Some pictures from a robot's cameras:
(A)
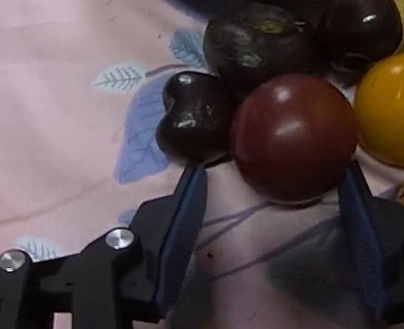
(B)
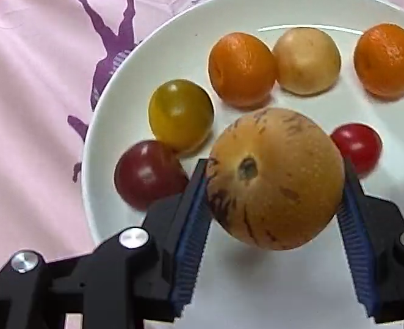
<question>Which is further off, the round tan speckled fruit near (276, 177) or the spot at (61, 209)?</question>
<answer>spot at (61, 209)</answer>
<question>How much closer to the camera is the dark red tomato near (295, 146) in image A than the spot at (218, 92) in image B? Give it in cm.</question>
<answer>13.2</answer>
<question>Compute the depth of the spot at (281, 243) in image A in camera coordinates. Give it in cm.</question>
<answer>11.8</answer>
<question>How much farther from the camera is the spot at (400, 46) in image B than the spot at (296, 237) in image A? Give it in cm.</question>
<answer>7.6</answer>
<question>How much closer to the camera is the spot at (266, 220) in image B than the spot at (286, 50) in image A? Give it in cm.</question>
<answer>2.4</answer>
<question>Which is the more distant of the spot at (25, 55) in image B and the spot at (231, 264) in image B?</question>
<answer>spot at (25, 55) in image B</answer>
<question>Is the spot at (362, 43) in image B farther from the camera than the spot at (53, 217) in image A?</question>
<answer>yep</answer>
